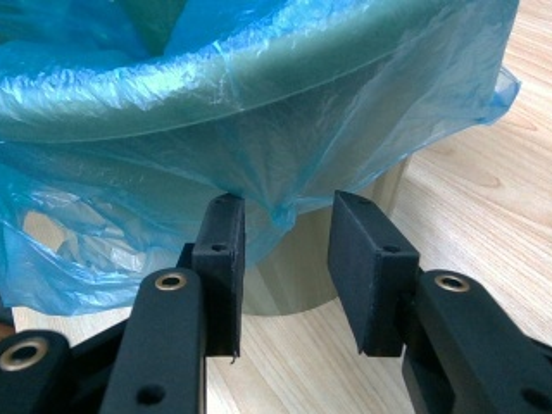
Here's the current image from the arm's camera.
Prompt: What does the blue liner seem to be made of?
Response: Thin, translucent plastic

Prompt: Tell which is farther away: the round green bin @ (x=249, y=81) or the spot at pixel (x=249, y=178).
Response: the spot at pixel (x=249, y=178)

Prompt: depth of the spot at pixel (x=168, y=297)
Round it.
Response: 6 centimetres

Prompt: What's the distance to the spot at pixel (x=383, y=249) from the camera position? Round it.
Response: 8 centimetres

Prompt: Give me the range from the camera to the spot at pixel (x=368, y=321). Round it.
Response: 8 centimetres

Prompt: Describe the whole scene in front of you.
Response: A round bin lined with a thin blue plastic bag stands on a light wood-grain surface, with the bag folded over its rim and hanging down the outside. My two black gripper fingers are open in front of it, with a gathered bit of the bag hanging near the gap between them.

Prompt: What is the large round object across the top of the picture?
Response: It looks like a trash bin with a bag lining it.

